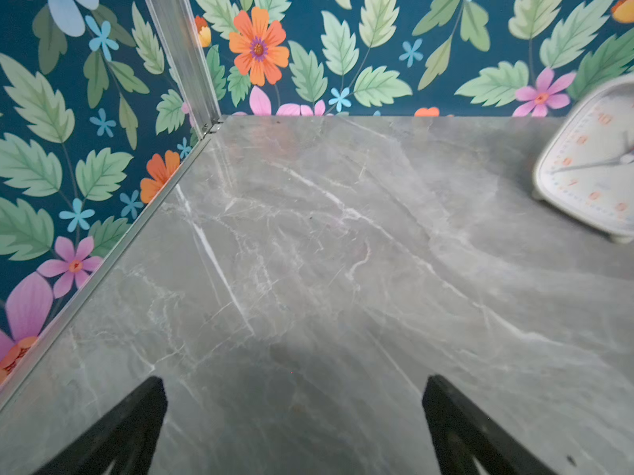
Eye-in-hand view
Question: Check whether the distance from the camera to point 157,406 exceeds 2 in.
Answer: yes

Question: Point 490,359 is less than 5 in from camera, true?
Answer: no

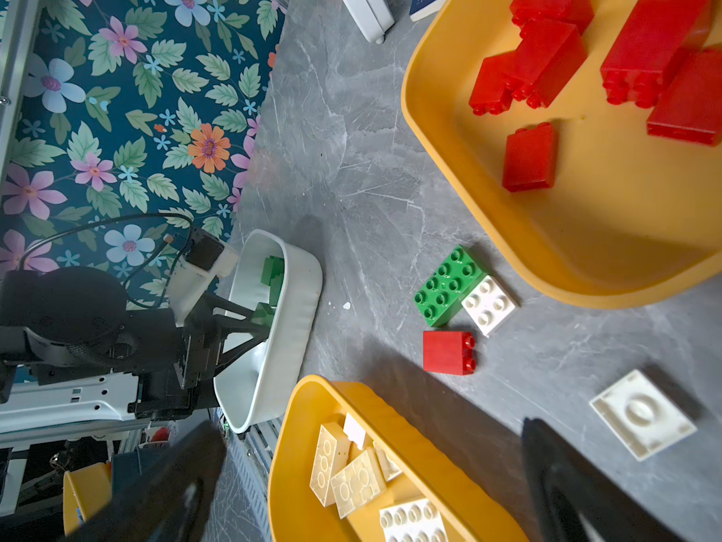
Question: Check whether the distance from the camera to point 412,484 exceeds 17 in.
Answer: no

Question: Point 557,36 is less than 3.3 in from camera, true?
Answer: no

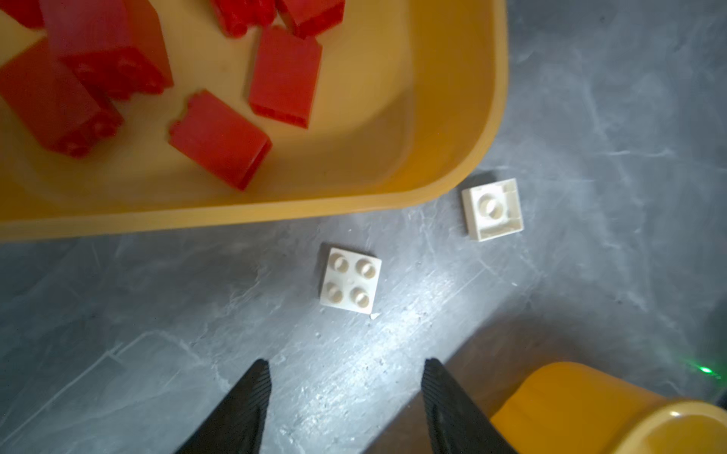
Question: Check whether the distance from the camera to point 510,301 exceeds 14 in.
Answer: no

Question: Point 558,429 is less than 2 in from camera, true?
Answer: no

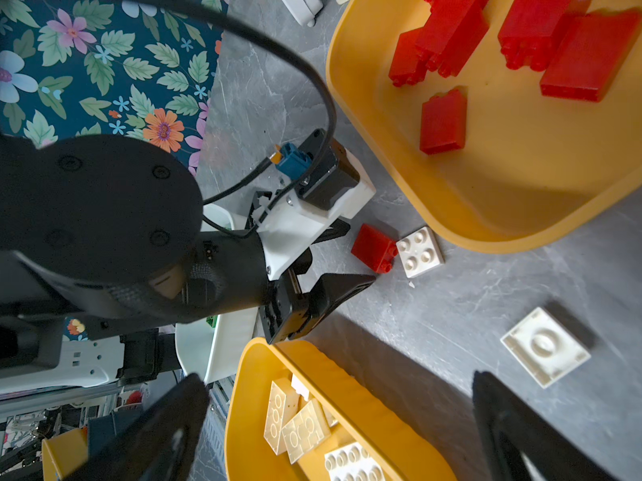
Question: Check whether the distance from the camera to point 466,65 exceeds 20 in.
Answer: no

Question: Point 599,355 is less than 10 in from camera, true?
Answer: yes

